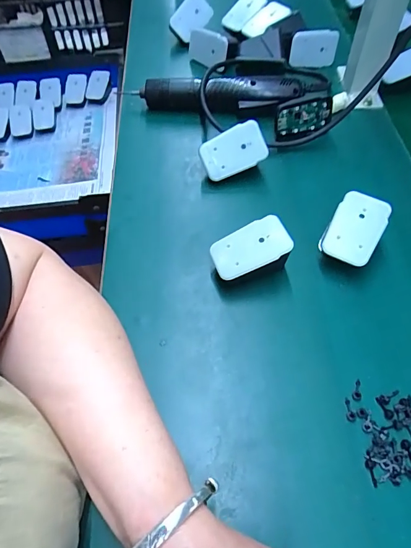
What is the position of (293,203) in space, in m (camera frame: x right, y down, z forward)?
(0.093, -0.074, 0.418)

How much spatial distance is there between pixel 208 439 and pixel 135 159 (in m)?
0.332

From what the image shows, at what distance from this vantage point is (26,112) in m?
0.811

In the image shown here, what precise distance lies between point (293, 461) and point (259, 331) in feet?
0.346

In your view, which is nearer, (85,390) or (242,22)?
(85,390)

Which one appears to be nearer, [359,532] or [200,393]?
[359,532]

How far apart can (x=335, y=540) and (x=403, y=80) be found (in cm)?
52.6

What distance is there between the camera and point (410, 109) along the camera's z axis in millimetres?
560

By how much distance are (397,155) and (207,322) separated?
1.003 ft

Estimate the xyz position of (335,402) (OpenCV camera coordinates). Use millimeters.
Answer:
(101, 100, 308)

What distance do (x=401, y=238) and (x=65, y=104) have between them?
76.9 cm

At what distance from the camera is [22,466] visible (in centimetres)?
19.2

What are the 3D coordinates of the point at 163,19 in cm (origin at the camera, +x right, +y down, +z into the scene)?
(-6.5, -39.8, 61.9)

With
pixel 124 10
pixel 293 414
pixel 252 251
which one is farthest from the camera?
pixel 124 10

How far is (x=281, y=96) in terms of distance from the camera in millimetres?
482

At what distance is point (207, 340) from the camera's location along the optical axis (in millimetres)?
338

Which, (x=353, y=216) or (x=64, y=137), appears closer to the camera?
(x=353, y=216)

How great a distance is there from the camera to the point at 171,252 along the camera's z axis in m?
0.389

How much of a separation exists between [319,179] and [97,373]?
32.0cm

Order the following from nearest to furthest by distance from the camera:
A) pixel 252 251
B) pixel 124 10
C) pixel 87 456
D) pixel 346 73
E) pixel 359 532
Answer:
pixel 87 456, pixel 359 532, pixel 252 251, pixel 346 73, pixel 124 10

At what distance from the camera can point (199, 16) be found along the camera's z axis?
59.6cm

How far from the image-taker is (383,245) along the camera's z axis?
1.314ft

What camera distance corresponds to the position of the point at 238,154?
0.422m
